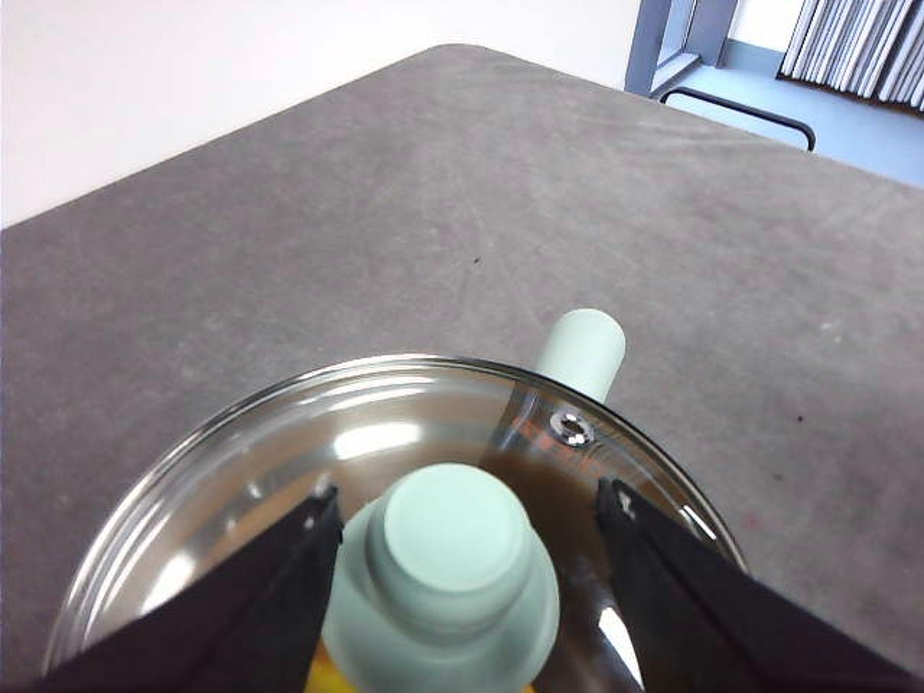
sideways alignment to the lid seen at 289,448 - left by 0.052 m
lateral and vertical gripper move to the knob seen at 448,571 - left by 0.005 m, then down by 0.007 m
